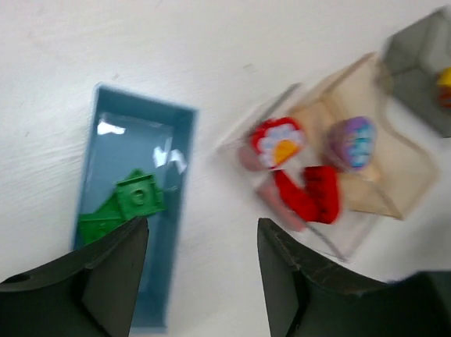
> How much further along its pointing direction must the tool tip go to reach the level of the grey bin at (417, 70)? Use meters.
0.24 meters more.
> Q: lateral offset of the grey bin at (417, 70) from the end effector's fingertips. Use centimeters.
Just about 23 centimeters to the right.
